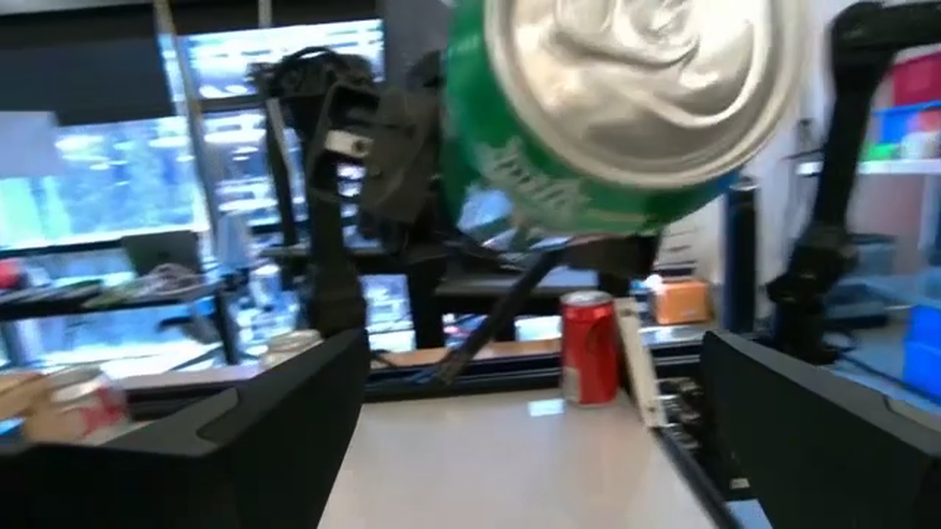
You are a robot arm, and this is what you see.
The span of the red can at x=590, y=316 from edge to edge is 6.8 centimetres.
